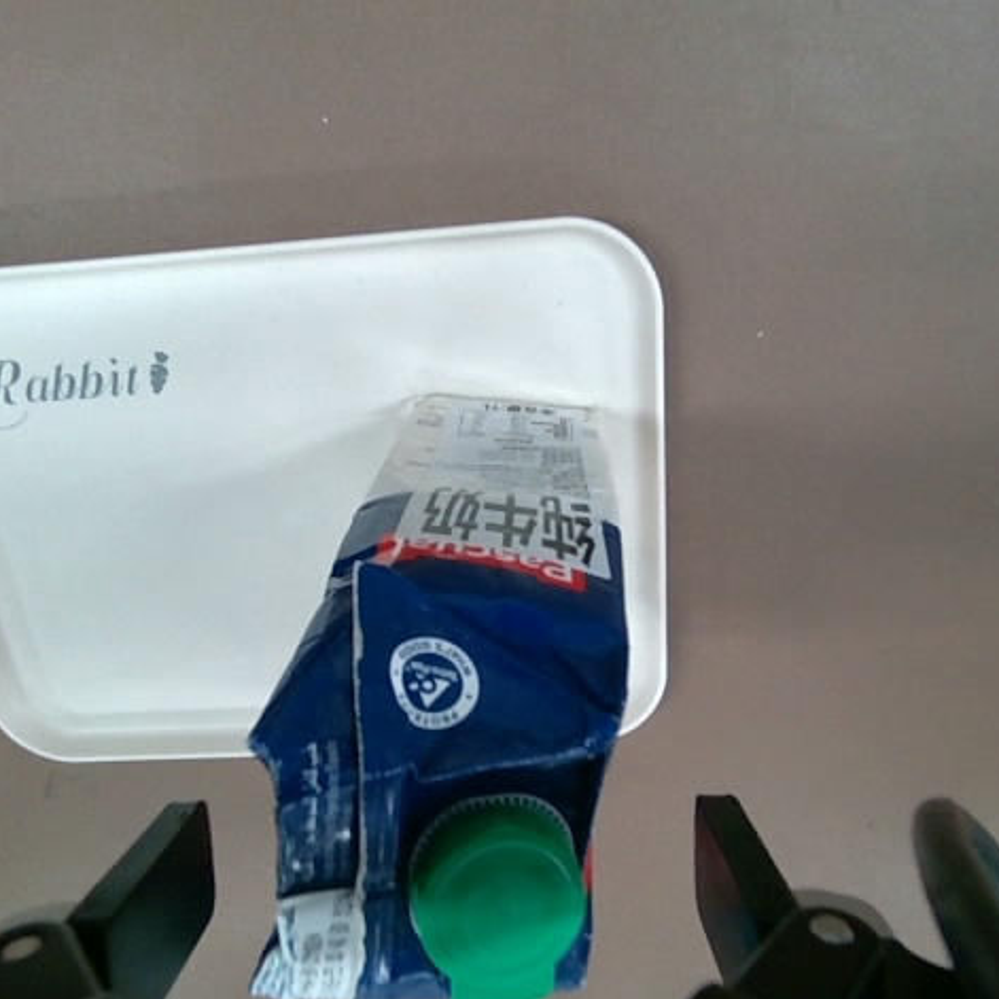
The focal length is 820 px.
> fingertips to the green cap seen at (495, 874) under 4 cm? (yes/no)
Yes
